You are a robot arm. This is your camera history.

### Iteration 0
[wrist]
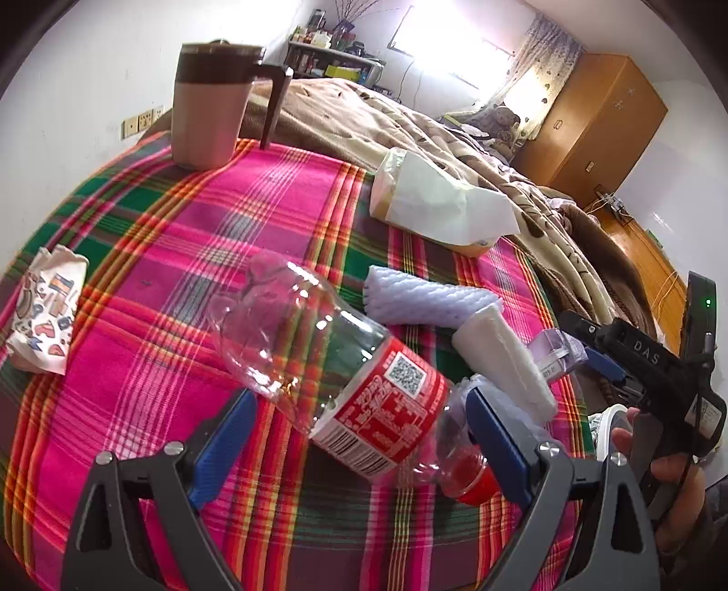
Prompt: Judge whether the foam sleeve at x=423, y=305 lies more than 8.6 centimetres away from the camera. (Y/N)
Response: Y

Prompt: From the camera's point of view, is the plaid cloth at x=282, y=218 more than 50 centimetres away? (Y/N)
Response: N

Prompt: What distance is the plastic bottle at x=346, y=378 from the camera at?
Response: 9.6 centimetres


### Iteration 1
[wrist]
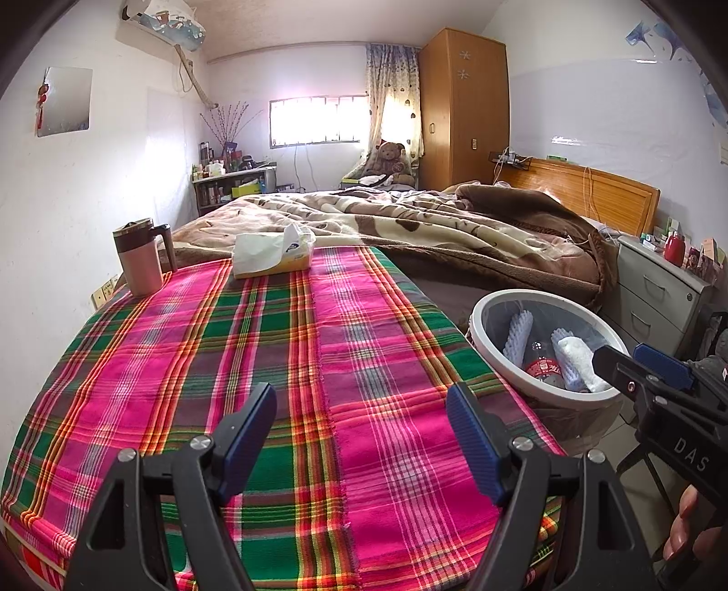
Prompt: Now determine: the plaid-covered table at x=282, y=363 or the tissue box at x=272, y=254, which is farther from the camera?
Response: the tissue box

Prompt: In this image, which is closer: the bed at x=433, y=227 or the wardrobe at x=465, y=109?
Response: the bed

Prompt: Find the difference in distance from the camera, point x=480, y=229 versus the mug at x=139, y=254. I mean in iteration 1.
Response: 42.6 centimetres

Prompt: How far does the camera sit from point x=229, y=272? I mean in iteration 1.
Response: 46.4 centimetres

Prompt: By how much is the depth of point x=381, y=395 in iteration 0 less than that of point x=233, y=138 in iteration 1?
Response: 209.3 centimetres

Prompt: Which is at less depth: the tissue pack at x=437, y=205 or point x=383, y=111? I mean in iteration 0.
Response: the tissue pack at x=437, y=205

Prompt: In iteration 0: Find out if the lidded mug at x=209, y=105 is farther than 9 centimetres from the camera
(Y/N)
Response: Y

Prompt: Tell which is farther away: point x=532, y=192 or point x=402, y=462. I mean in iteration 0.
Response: point x=532, y=192

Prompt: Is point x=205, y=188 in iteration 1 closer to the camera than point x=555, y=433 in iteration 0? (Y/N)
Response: N

